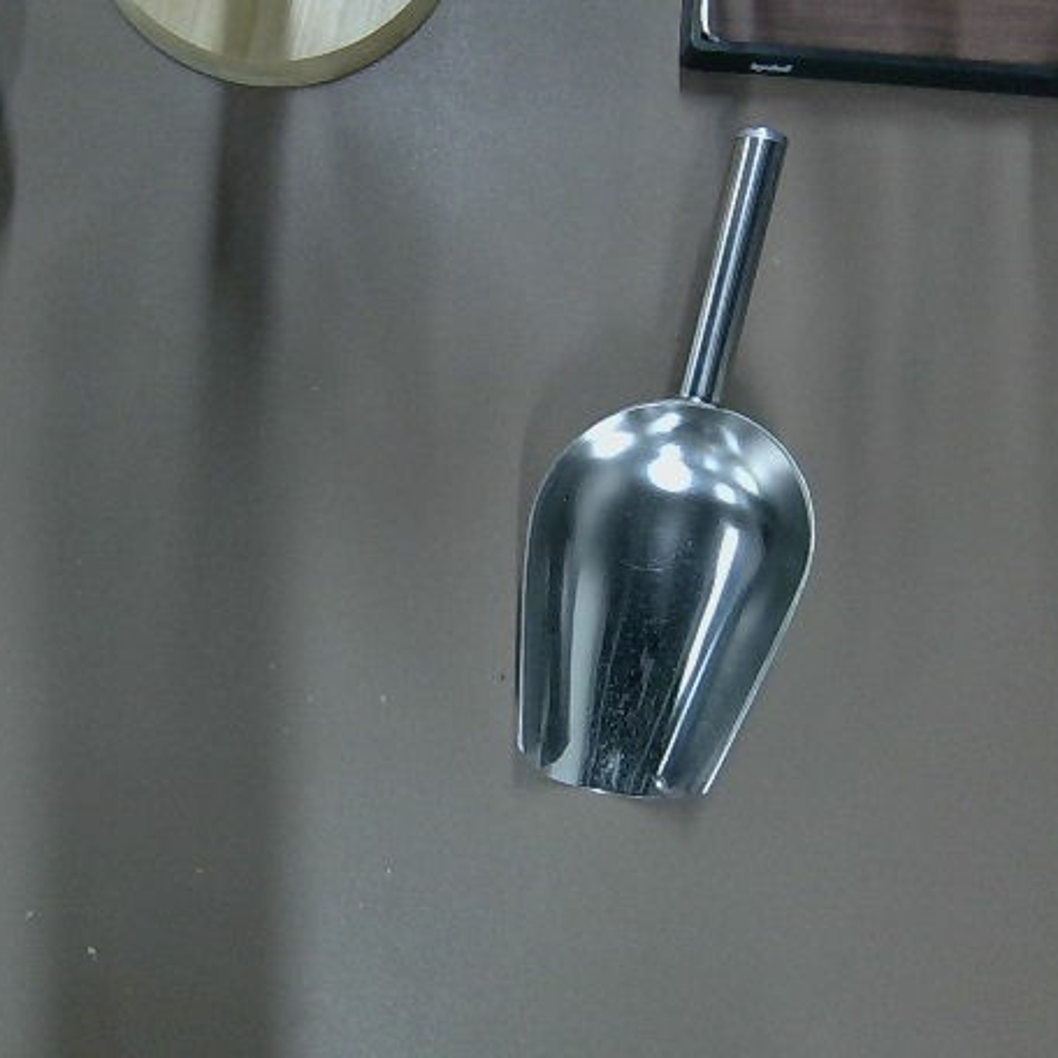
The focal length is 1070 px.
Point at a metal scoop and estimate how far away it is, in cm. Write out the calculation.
Location: (671, 525)
Opposite edges: (595, 425), (812, 518)
Span in the image = √((812 - 595)² + (518 - 425)²) = 236 px
Actual span ≈ 8.1 cm
Distance = focal length × actual span / span in the image = 1070 × 8.1 / 236 = 36.7 cm
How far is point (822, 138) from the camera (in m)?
0.417
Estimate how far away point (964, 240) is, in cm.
41.5
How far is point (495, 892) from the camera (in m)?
0.401
